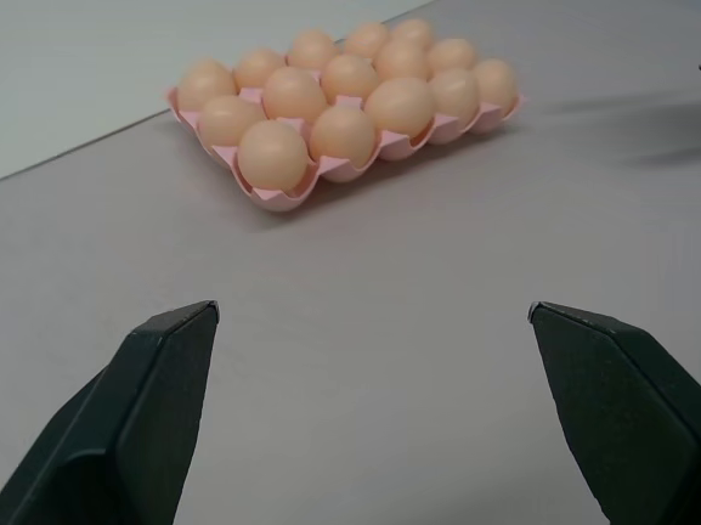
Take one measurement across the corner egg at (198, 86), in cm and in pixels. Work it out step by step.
Actual size ≈ 3.6 cm
Endpoints: (177, 96), (229, 72)
Size in pixels = √((229 − 177)² + (96 − 72)²) = 57 px
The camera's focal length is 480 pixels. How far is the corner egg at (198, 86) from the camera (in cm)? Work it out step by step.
Depth = focal length × actual size ÷ size in pixels = 480 × 3.6 ÷ 57 = 30.3 cm
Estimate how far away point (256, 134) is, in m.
0.26
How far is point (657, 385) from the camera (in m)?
0.07
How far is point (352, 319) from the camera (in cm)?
23.2
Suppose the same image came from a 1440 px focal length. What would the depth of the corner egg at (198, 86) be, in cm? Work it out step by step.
Depth = focal length × actual size ÷ size in pixels = 1440 × 3.6 ÷ 57 = 90.9 cm
